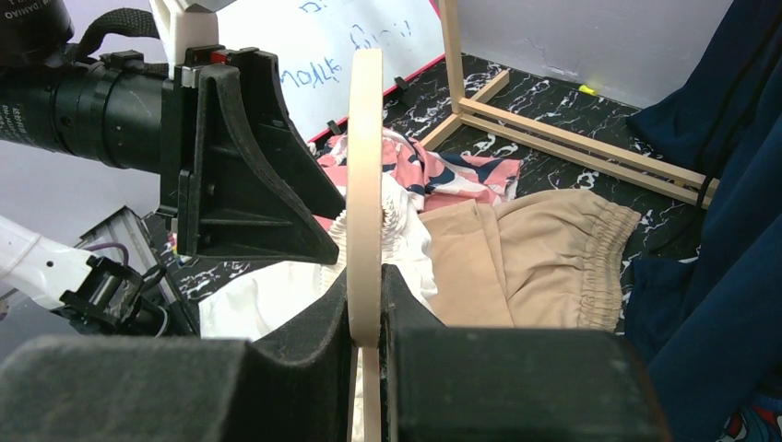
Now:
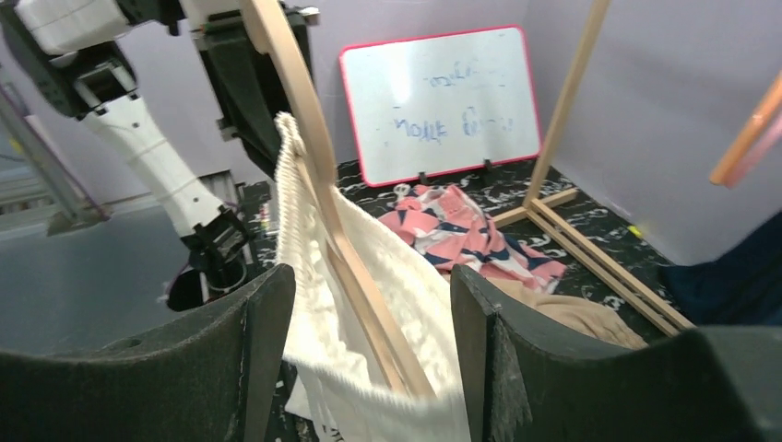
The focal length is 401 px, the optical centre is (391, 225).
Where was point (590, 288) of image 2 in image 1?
[556, 174]
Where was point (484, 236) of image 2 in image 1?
[416, 164]
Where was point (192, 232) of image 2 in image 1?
[61, 303]
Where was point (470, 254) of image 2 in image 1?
[408, 191]
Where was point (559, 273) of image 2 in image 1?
[515, 171]
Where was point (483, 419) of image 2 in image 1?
on the gripper
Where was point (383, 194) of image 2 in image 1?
hidden
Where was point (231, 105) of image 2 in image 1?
moved
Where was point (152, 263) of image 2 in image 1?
hidden
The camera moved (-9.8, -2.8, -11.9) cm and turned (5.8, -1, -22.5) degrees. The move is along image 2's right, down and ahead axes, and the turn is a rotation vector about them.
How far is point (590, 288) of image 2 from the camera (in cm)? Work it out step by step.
Match in image 1: (556, 174)
Lens distortion: small
With the camera's turn undone = (556, 174) rotated by (-5.8, 1, 22.5) degrees = (563, 282)
Shift in x = 563 - 590 = -27 px
Pixels from centre = 563 - 391 = 172 px
Depth = (focal length × move right - pixels from centre × move ahead) / shift = (401 × (-9.8) - 172 × (-11.9)) / (-27) = (-3929.8 - (-2046.8)) / (-27) = -1883 / (-27) = 69.7 cm
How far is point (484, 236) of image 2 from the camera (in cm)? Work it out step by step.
Match in image 1: (416, 164)
Lens distortion: small
With the camera's turn undone = (416, 164) rotated by (-5.8, 1, 22.5) degrees = (436, 219)
Shift in x = 436 - 484 = -48 px
Pixels from centre = 436 - 391 = 45 px
Depth = (focal length × move right - pixels from centre × move ahead) / shift = (401 × (-9.8) - 45 × (-11.9)) / (-48) = (-3929.8 - (-535.5)) / (-48) = -3394.3 / (-48) = 70.7 cm
